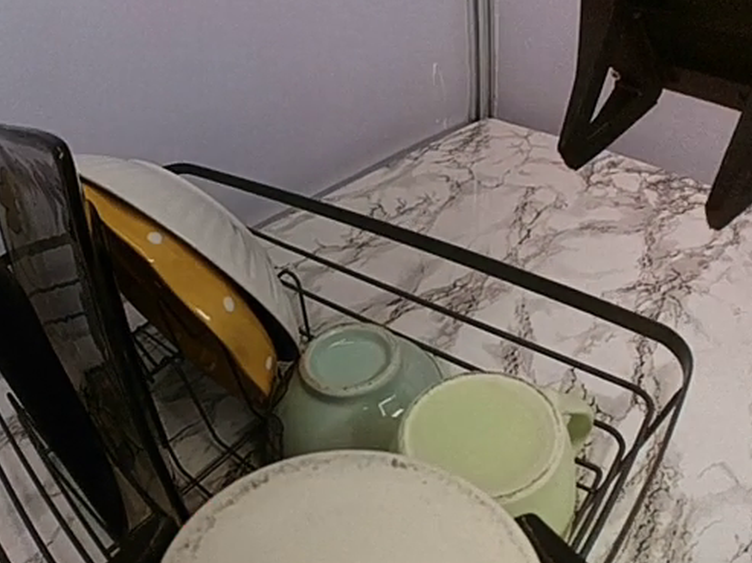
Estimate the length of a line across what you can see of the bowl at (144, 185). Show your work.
Actual span ≈ 13.8 cm
Edges: (114, 157), (298, 324)
Apparent span = sqrt((298 - 114)^2 + (324 - 157)^2) = 248 px
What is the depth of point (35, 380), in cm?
19.1
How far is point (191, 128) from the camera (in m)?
0.481
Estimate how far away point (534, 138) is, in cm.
67.6
